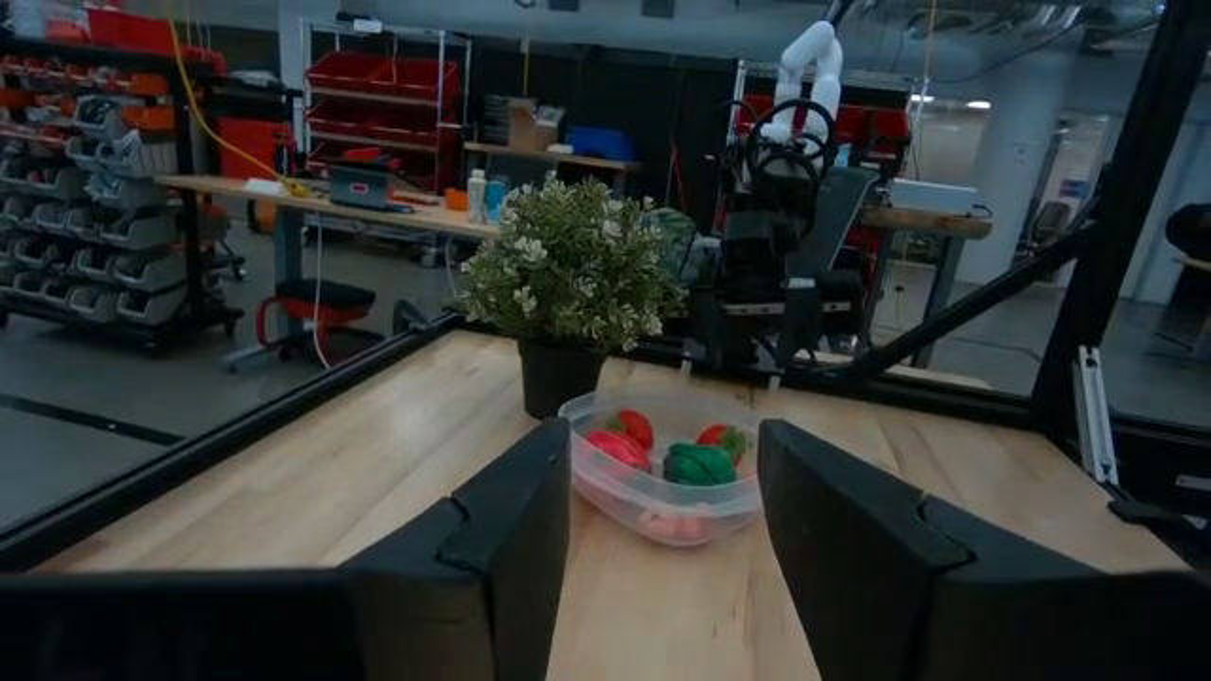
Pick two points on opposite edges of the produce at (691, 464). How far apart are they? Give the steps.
Physical size: about 5.0 cm
Endpoints: (663, 464), (733, 464)
Apparent size = 733 - 663 = 70 px
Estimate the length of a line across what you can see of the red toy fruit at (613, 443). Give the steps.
Physical size: about 4.5 cm
Endpoints: (593, 433), (648, 460)
Apparent size = sqrt((648 - 593)^2 + (460 - 433)^2) = 61 px
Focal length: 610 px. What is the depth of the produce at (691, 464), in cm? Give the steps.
Distance from the camera = focal length * physical size / apparent size = 610 * 5.0 / 70 = 43.6 cm
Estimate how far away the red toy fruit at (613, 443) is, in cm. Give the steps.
Distance from the camera = focal length * physical size / apparent size = 610 * 4.5 / 61 = 45.0 cm
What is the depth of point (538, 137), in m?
4.38
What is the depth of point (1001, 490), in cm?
55.2
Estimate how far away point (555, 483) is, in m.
0.09
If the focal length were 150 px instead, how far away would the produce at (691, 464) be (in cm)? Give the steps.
Distance from the camera = focal length * physical size / apparent size = 150 * 5.0 / 70 = 10.7 cm
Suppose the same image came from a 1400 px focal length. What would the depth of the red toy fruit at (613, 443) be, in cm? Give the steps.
Distance from the camera = focal length * physical size / apparent size = 1400 * 4.5 / 61 = 103.3 cm
